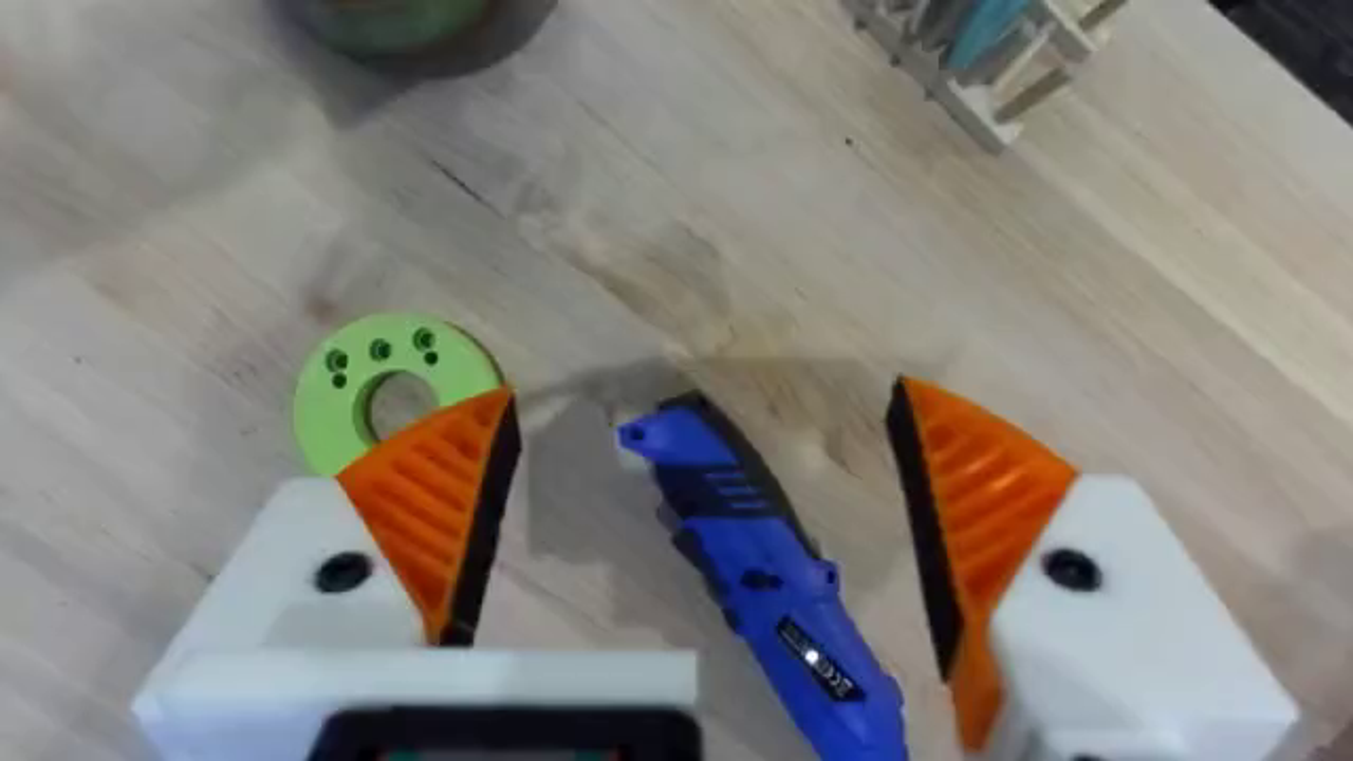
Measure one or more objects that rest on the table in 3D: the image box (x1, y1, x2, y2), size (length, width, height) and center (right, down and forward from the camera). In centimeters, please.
- green plastic ring: [294, 313, 503, 476]; [9.0, 5.4, 2.1]; [-13.1, -0.1, 35.4] cm

